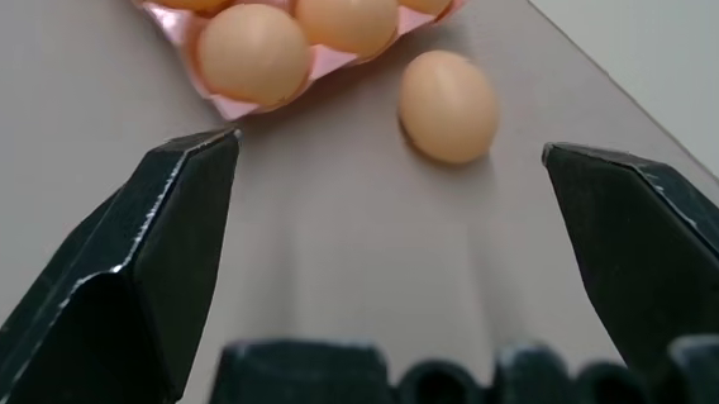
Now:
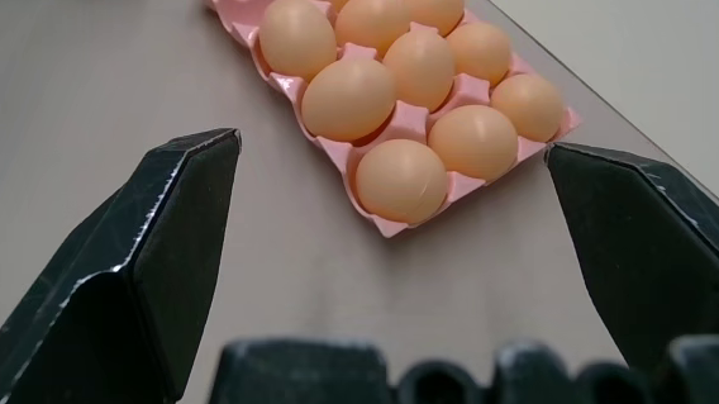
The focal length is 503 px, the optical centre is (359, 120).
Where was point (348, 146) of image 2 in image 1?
[188, 14]
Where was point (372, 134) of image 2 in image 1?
[224, 2]
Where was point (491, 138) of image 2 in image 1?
[366, 6]
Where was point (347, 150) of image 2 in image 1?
[186, 18]
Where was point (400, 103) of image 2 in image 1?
out of view
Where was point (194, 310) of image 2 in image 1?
on the gripper
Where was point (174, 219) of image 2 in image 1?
on the gripper
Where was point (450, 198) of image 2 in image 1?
[312, 75]
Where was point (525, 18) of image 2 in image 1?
out of view
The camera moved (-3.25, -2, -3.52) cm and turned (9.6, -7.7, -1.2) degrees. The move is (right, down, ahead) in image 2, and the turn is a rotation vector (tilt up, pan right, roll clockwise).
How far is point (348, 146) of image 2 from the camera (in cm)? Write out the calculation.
In image 1: (188, 14)
Lens distortion: small
With the camera's turn undone = (188, 14) rotated by (-9.6, 7.7, 1.2) degrees = (265, 99)
Shift in x = 265 - 348 = -83 px
Pixels from centre = 265 - 359 = -94 px
Depth = (focal length * move right - pixels from centre * move ahead) / shift = (503 * (-3.25) - (-94) * (-3.52)) / (-83) = (-1634.75 - 330.88) / (-83) = -1965.63 / (-83) = 23.7 cm
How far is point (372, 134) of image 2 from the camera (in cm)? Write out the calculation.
In image 1: (224, 2)
Lens distortion: small
With the camera's turn undone = (224, 2) rotated by (-9.6, 7.7, 1.2) degrees = (298, 88)
Shift in x = 298 - 372 = -74 px
Pixels from centre = 298 - 359 = -61 px
Depth = (focal length * move right - pixels from centre * move ahead) / shift = (503 * (-3.25) - (-61) * (-3.52)) / (-74) = (-1634.75 - 214.72) / (-74) = -1849.47 / (-74) = 25.0 cm
